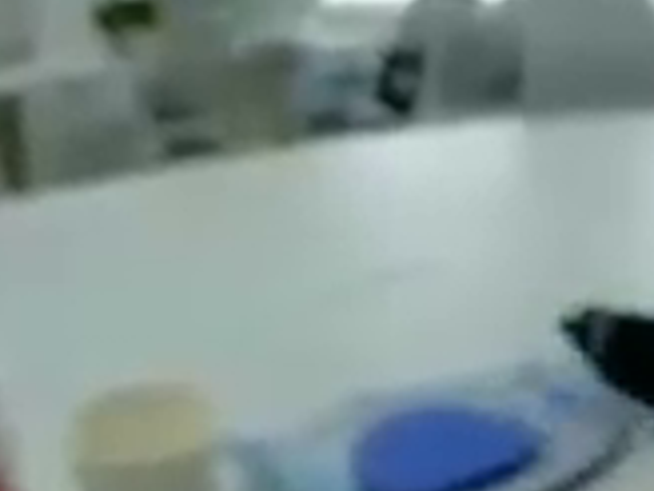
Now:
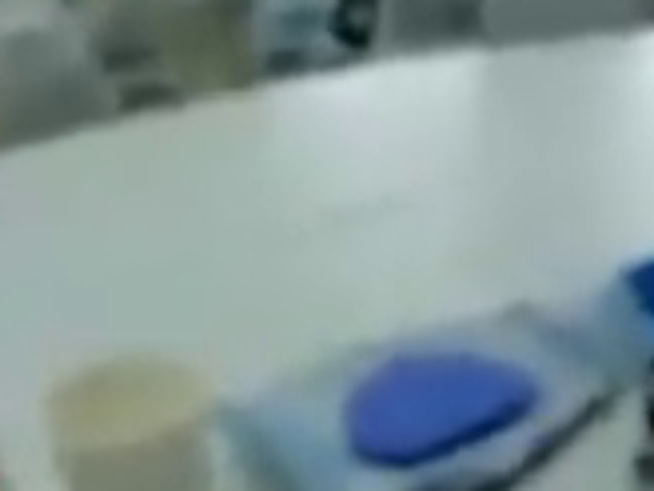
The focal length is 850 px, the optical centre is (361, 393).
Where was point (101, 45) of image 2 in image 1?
[148, 94]
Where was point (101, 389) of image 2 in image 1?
[124, 412]
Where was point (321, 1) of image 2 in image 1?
[366, 64]
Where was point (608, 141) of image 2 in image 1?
[636, 212]
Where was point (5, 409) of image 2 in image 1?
[29, 425]
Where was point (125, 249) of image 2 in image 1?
[158, 291]
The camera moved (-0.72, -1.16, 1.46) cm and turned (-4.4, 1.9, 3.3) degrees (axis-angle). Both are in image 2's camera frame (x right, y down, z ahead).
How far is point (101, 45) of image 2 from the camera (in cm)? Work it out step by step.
Same point in image 1: (148, 94)
Lens distortion: too large to triangulate
Depth ≈ 301.8 cm
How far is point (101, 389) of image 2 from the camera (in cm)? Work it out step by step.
Same point in image 1: (124, 412)
Lens distortion: too large to triangulate
Depth ≈ 34.6 cm
